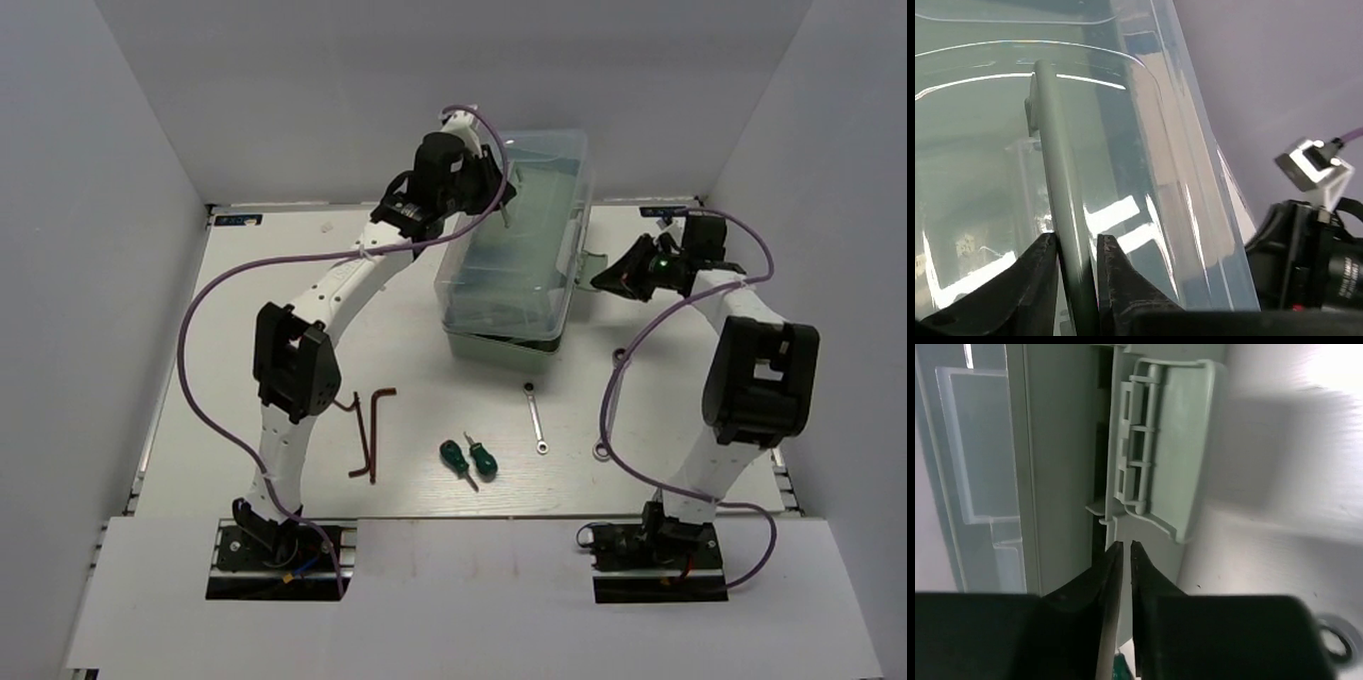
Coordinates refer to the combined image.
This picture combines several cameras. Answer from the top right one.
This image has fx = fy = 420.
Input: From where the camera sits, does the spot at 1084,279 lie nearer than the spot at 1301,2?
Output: Yep.
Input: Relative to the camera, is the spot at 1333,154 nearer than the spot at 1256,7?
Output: Yep.
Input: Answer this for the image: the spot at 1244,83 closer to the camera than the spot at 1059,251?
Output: Nope.
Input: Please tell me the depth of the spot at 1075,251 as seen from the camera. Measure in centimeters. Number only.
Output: 12.3
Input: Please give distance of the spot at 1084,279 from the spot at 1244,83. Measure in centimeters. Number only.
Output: 57.3
